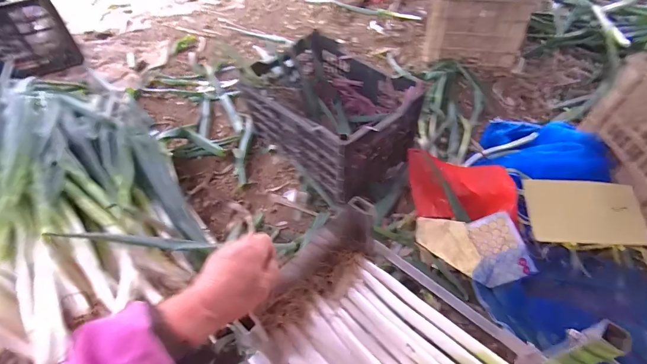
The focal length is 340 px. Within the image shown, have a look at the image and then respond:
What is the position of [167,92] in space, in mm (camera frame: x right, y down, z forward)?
(-601, -347, 1298)

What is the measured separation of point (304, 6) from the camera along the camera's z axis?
1818 mm

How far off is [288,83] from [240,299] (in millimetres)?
874

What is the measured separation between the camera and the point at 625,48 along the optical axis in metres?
1.27

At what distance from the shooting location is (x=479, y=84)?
127.0 centimetres

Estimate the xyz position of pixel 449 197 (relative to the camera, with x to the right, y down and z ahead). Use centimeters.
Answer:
(34.6, 4.2, 92.3)

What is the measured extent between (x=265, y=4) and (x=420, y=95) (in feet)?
4.60

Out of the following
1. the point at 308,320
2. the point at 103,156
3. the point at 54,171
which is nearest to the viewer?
the point at 308,320

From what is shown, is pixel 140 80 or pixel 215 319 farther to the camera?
pixel 140 80

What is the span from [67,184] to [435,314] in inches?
33.24

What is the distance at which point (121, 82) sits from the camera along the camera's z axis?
1.38m

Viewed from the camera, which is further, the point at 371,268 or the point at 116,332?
the point at 371,268

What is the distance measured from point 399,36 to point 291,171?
930mm

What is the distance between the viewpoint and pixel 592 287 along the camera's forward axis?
790mm

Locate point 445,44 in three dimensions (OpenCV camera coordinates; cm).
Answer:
(47.5, -53.8, 131.1)

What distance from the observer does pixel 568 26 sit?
144.0 centimetres

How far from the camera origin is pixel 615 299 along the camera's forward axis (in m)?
0.77

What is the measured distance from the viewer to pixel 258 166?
1.11 metres

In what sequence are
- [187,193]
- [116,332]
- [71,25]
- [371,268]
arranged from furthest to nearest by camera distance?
[71,25]
[187,193]
[371,268]
[116,332]

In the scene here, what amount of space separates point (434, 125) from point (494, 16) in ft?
1.46

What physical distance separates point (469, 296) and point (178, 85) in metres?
1.31

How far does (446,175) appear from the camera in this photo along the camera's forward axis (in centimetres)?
96.1

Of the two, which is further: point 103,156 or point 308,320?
point 103,156
